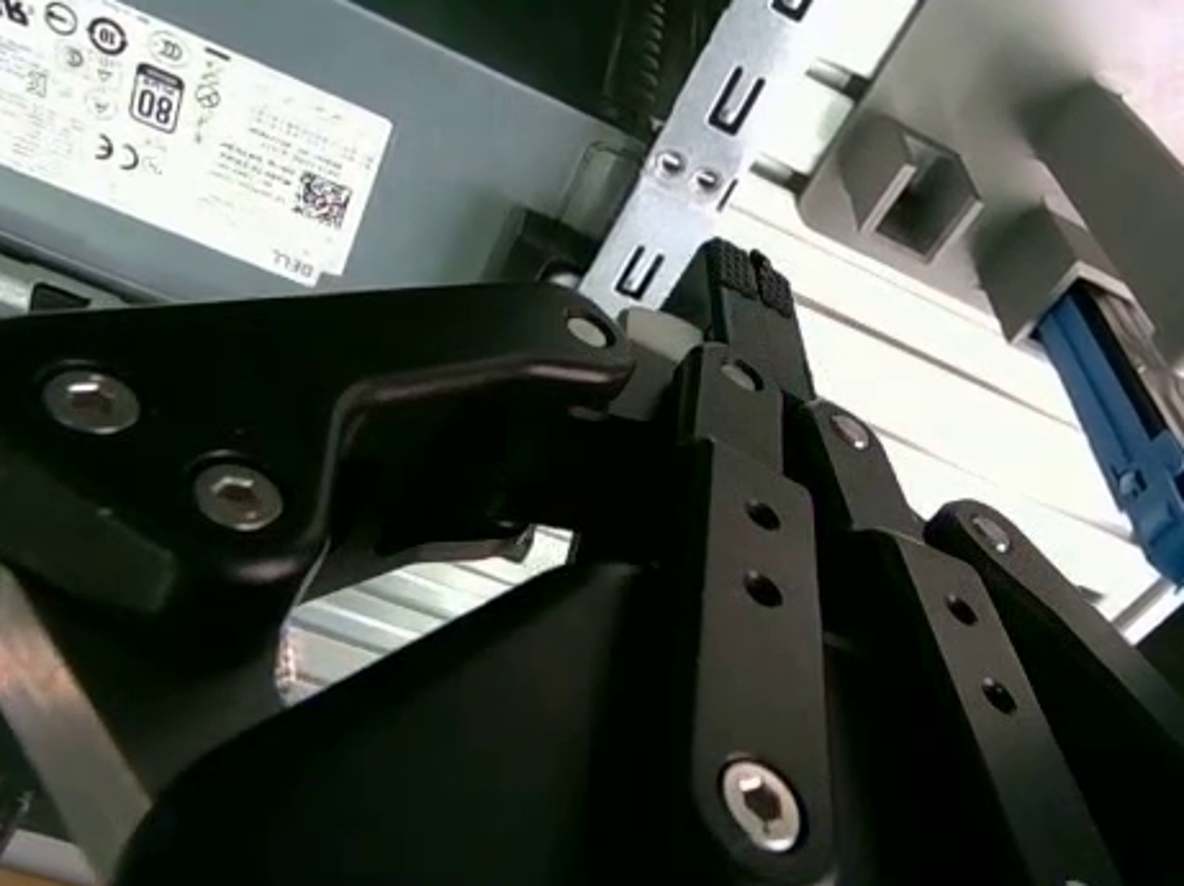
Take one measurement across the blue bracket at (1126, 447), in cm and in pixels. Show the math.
Actual size ~ 1.9 cm
Endpoints: (1101, 460), (1163, 429)
Apparent size = sqrt((1163 - 1101)**2 + (460 - 429)**2) = 69 px
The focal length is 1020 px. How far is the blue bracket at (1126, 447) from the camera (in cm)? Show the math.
Distance from the camera = focal length * actual size / apparent size = 1020 * 1.9 / 69 = 28.1 cm
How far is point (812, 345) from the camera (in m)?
0.408
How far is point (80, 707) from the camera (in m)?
0.066
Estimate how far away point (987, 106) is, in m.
0.346
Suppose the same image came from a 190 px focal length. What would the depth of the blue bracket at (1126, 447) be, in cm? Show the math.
Distance from the camera = focal length * actual size / apparent size = 190 * 1.9 / 69 = 5.2 cm
